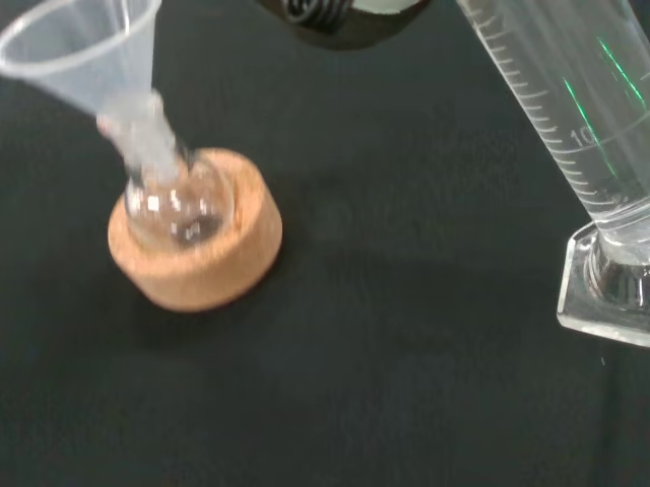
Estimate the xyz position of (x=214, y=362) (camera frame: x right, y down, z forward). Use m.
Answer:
(-0.050, 0.053, 0.277)

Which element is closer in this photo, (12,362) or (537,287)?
(537,287)

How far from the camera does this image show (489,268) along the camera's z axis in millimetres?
273

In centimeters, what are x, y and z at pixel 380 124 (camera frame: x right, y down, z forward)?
(2.9, -6.7, 34.4)

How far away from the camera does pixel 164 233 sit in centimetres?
27.3

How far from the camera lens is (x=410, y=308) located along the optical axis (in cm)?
27.0

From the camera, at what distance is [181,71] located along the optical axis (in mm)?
423

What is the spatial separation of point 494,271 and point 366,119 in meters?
0.124

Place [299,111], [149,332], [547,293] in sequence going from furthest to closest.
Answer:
[299,111] > [149,332] > [547,293]

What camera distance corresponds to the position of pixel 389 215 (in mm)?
304

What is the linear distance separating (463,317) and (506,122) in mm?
117

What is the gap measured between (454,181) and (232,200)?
0.359 ft

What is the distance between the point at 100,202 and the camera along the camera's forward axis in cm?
36.0

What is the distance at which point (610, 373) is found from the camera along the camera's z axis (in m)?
0.234

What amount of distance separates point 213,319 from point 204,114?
153 mm

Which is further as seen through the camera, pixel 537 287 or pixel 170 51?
pixel 170 51

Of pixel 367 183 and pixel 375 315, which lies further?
pixel 367 183

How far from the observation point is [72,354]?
29.8 cm

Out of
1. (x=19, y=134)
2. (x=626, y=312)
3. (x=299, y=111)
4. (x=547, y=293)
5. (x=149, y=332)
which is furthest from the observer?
(x=19, y=134)

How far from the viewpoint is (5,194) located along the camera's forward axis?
1.263 ft

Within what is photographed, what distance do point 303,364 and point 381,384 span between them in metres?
0.035

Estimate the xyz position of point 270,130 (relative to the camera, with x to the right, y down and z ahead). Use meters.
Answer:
(-0.033, -0.067, 0.363)

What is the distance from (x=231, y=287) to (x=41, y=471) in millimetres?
110
